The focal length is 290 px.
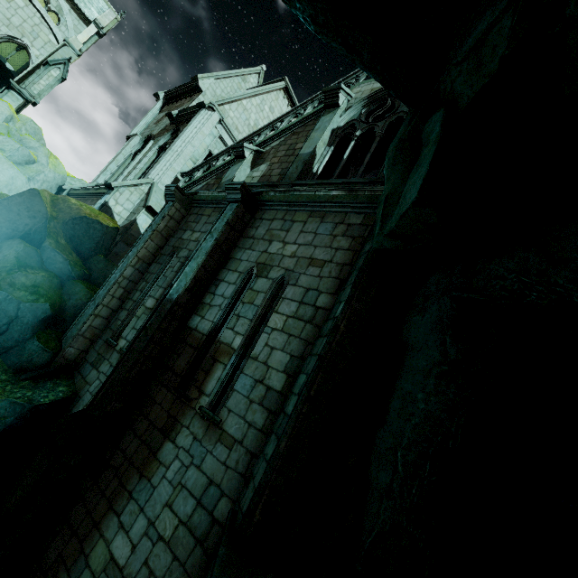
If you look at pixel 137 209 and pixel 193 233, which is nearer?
pixel 193 233

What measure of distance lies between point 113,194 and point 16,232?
15.4 feet

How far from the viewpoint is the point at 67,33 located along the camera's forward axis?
23.0 m

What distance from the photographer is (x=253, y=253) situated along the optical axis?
7082 mm

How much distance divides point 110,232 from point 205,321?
6805 millimetres

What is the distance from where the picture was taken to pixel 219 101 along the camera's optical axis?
604 inches

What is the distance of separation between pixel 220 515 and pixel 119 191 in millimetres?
12879

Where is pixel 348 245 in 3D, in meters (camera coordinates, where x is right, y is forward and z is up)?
(1.19, 5.83, 0.88)

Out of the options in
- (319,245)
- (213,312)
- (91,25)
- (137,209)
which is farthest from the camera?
(91,25)

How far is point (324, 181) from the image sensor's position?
8.18m

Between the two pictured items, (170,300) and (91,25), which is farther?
(91,25)

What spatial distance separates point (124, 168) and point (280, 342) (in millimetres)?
18276

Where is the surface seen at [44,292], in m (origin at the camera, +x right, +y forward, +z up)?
(-6.63, 7.85, -0.09)

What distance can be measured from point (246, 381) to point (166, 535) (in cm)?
248

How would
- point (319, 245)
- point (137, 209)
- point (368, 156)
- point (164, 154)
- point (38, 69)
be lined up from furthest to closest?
point (38, 69) → point (164, 154) → point (137, 209) → point (368, 156) → point (319, 245)

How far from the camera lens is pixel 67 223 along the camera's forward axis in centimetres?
947

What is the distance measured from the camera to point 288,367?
5031 millimetres

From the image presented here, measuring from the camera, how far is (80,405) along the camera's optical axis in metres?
6.99

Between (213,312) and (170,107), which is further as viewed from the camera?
(170,107)

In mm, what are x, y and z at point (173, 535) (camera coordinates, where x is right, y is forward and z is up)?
(-1737, 4359, -3712)

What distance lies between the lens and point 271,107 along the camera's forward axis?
727 inches

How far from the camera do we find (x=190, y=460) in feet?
16.3

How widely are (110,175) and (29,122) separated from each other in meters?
4.57
